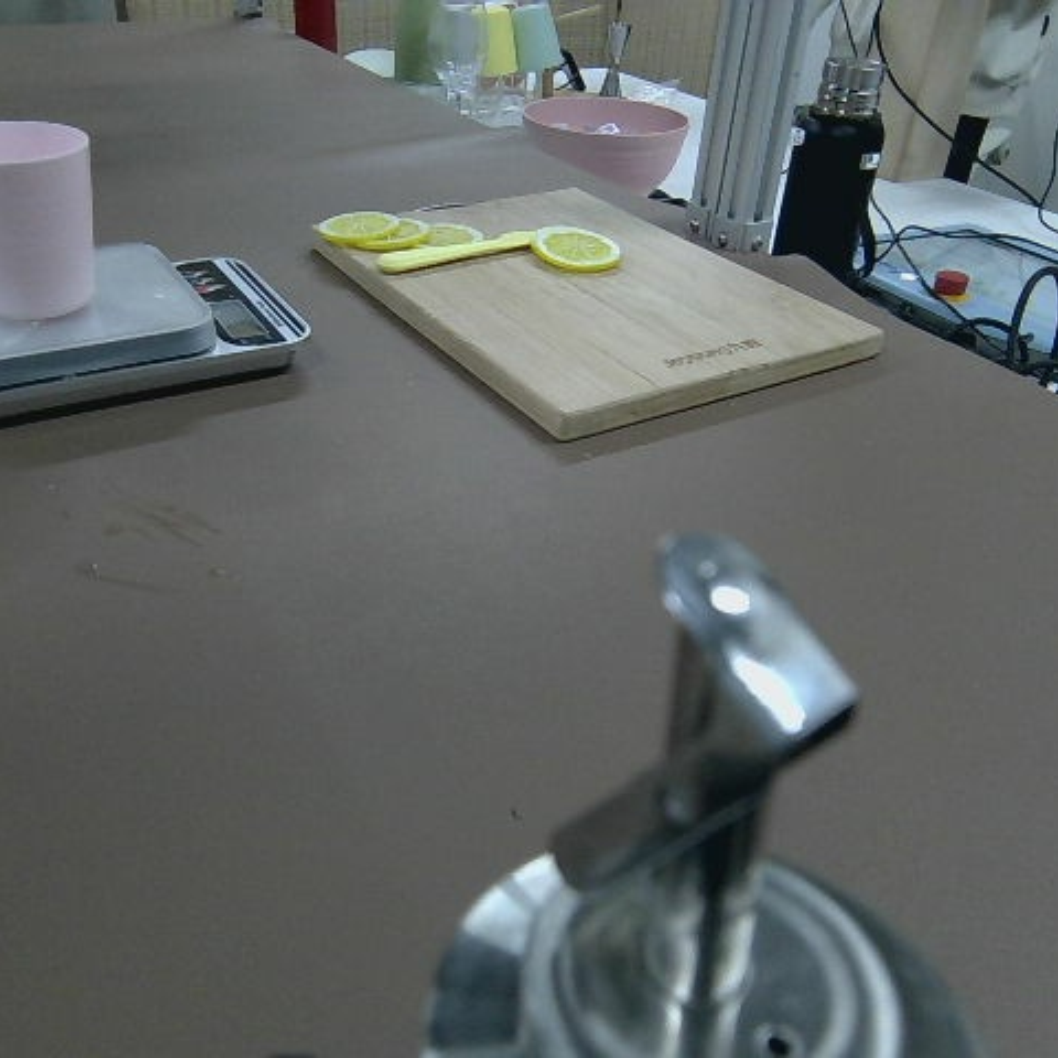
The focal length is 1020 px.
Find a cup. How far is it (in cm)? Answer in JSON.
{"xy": [12, 181], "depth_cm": 47.2}
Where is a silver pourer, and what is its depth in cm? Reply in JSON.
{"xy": [649, 937], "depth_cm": 18.2}
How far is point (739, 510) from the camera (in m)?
0.477
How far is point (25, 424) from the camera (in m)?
0.515
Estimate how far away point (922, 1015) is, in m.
0.209
